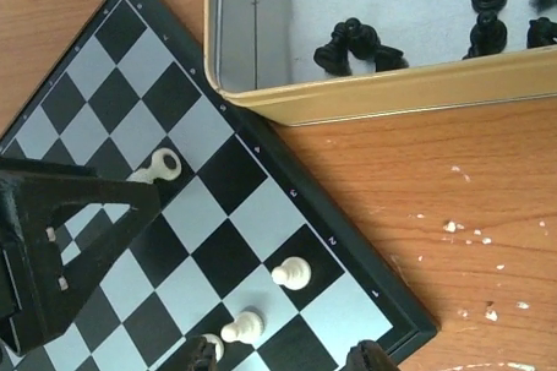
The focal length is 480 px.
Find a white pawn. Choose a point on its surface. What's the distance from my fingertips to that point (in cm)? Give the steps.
Where the fingertips would meet: at (285, 359), depth ~ 9.6 cm
White pawn: at (294, 274), depth ~ 23.1 cm
Forward = object depth - fingertip depth = 23.1 - 9.6 = 13.5 cm
Right of the fingertips ~ 0.6 cm
Down from the fingertips ~ 0.5 cm
Distance = sqrt(forward**2 + right**2 + down**2) = sqrt(13.5**2 + 0.6**2 + 0.5**2) = 13.5 cm
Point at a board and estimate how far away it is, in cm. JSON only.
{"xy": [127, 93], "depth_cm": 29.5}
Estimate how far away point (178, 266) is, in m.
0.269
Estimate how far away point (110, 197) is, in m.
0.205
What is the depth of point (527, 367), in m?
0.208
